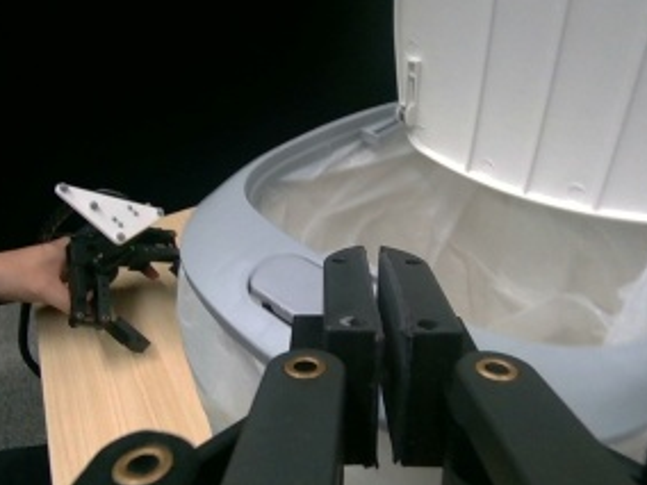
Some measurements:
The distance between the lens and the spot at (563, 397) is 112 mm.
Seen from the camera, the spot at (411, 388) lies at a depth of 77 mm.
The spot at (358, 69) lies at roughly 1098 mm from the camera.
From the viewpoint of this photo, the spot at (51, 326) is 508 mm away.
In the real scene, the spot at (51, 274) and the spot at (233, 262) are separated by 383 mm, point to point.
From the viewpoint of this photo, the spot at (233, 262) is 159 mm away.
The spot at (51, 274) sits 465 mm from the camera.
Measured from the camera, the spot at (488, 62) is 229 mm away.
